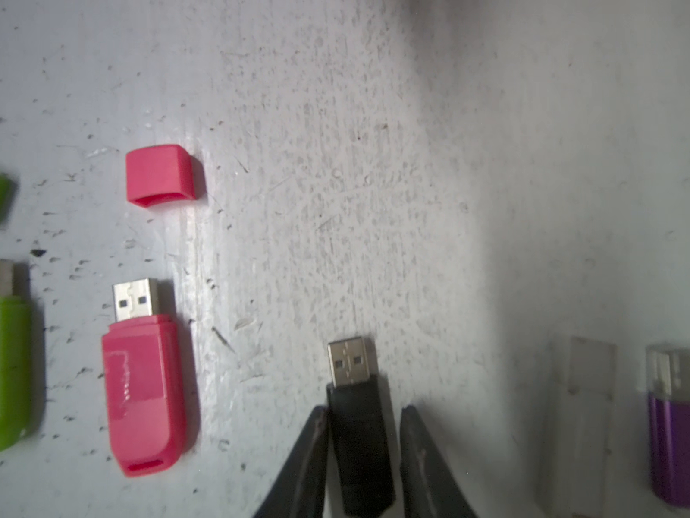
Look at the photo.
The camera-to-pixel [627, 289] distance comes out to 3.9 inches.
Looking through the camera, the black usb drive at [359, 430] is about 3.6 inches away.
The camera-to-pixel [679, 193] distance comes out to 4.0 inches.
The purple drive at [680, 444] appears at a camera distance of 3.5 inches.
